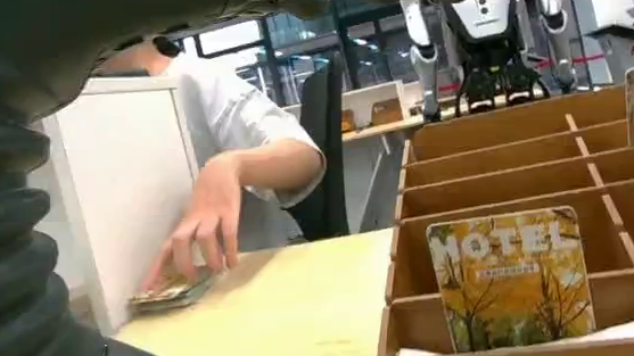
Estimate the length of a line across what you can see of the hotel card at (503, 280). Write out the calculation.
True span: about 5.2 cm
Edge pixels: (440, 291), (586, 267)
Span in the image = sqrt((586 - 440)^2 + (291 - 267)^2) = 148 px
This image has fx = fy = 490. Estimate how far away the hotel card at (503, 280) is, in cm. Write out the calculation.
Depth = focal length * true span / span in the image = 490 * 5.2 / 148 = 17.2 cm
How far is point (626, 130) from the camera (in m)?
0.25
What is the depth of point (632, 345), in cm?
14.2
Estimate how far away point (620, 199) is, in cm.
21.0
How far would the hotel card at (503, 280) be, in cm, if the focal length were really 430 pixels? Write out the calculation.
Depth = focal length * true span / span in the image = 430 * 5.2 / 148 = 15.1 cm
